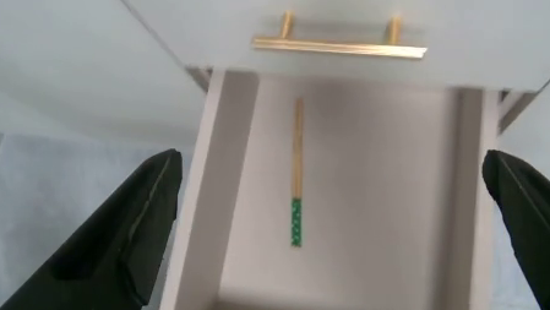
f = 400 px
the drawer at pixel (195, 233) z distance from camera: 19.7 in
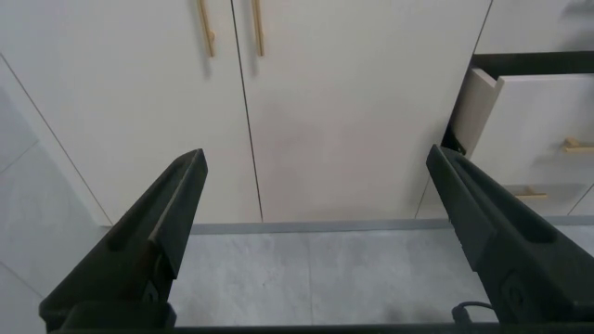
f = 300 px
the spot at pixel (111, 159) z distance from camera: 24.8 in
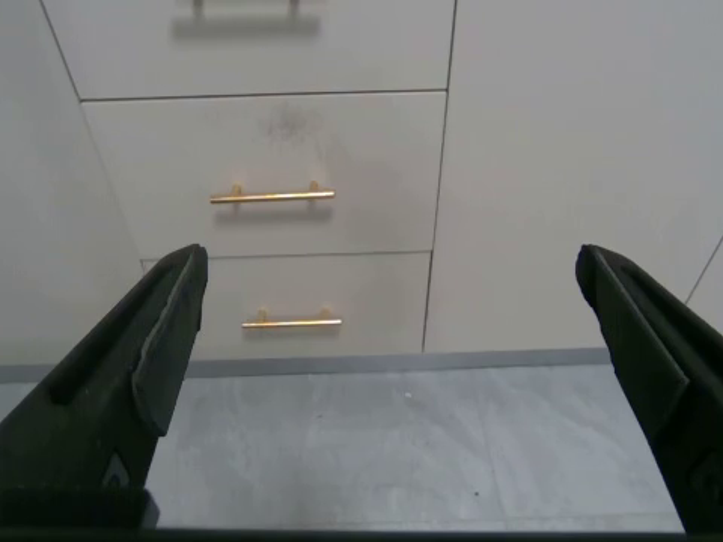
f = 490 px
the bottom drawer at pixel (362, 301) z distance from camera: 30.6 in
